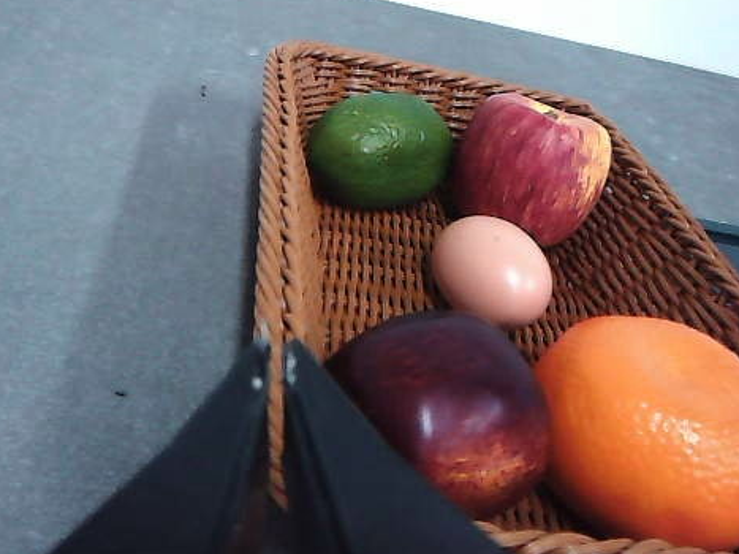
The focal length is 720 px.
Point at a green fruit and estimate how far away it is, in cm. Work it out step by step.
Pixel: (380, 149)
Edge pixels: (380, 92), (380, 209)
Size in pixels = 209 - 92 = 117 px
Real size ≈ 5.7 cm
Depth = focal length × real size / size in pixels = 720 × 5.7 / 117 = 35.1 cm
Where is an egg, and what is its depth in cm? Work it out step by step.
Pixel: (492, 269)
Edge pixels: (434, 248), (551, 292)
Size in pixels = √((551 - 434)² + (292 - 248)²) = 125 px
Real size ≈ 5.0 cm
Depth = focal length × real size / size in pixels = 720 × 5.0 / 125 = 28.8 cm
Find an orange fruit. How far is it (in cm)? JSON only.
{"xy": [655, 429], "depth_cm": 20.6}
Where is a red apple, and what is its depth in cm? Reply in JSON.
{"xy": [532, 166], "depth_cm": 33.2}
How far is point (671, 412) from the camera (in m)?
0.208
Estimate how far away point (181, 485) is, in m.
0.082
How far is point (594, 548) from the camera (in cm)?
16.6
